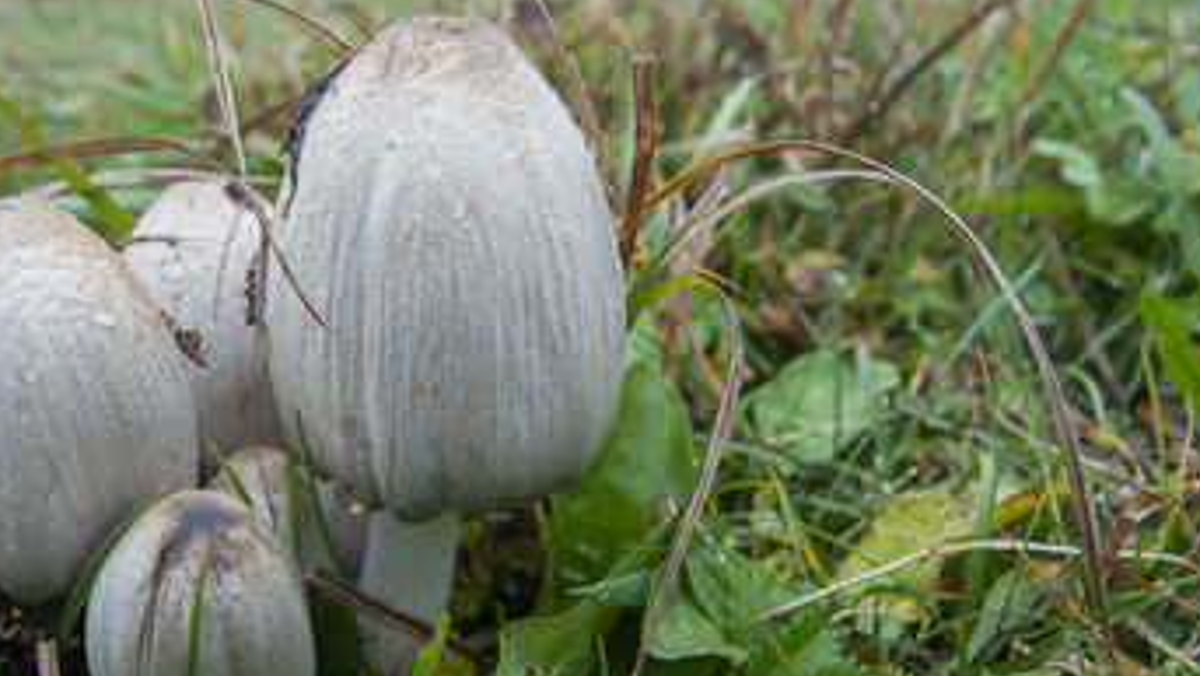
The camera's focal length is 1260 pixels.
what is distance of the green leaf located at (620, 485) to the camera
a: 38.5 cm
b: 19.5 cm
b

